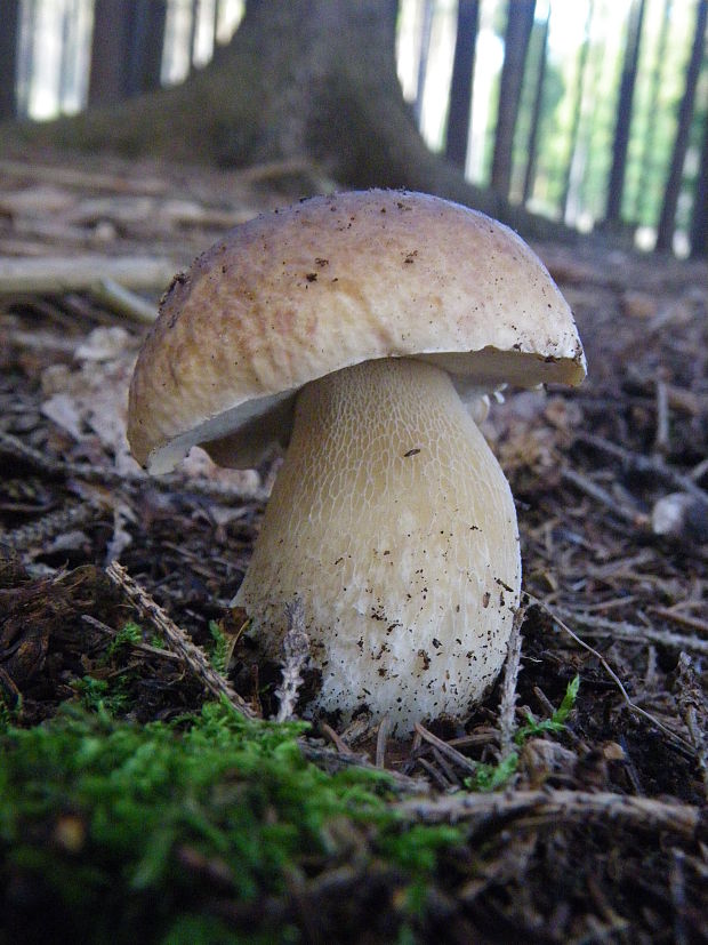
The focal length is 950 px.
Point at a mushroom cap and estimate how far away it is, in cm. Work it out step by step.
Position in the image: (340, 317)
Edge pixels: (135, 368), (542, 269)
Size in the image = sqrt((542 - 135)**2 + (368 - 269)**2) = 419 px
Physical size ~ 10.1 cm
Distance from the camera = focal length * physical size / size in the image = 950 * 10.1 / 419 = 22.9 cm
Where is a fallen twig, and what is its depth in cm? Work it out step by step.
Position in the image: (556, 809)
Edge pixels: (396, 805), (700, 814)
Size in the image = sqrt((700 - 396)**2 + (814 - 805)**2) = 304 px
Physical size ~ 5.7 cm
Distance from the camera = focal length * physical size / size in the image = 950 * 5.7 / 304 = 17.8 cm
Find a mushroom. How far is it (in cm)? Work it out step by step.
Position in the image: (365, 432)
Edge pixels: (324, 199), (411, 725)
Size in the image = sqrt((411 - 324)**2 + (725 - 199)**2) = 533 px
Physical size ~ 13.6 cm
Distance from the camera = focal length * physical size / size in the image = 950 * 13.6 / 533 = 24.2 cm
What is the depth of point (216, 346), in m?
0.225
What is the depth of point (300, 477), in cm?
26.4
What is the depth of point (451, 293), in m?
0.223
